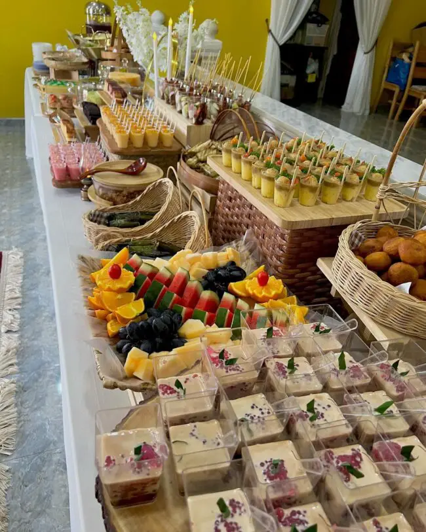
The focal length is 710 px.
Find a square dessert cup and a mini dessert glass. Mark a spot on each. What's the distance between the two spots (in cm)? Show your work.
Square dessert cup: at (203, 437), depth ≈ 56.4 cm
Mini dessert glass: at (130, 453), depth ≈ 54.9 cm
Difference across the image ≈ 5.7 cm
Depth difference = 56.4 - 54.9 = 1.5 cm
Straight-line distance = √(difference across the image² + depth difference²) = √(5.7² + 1.5²) = 5.9 cm
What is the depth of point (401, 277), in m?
0.64
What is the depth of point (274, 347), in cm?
64.3
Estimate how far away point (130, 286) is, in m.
0.74
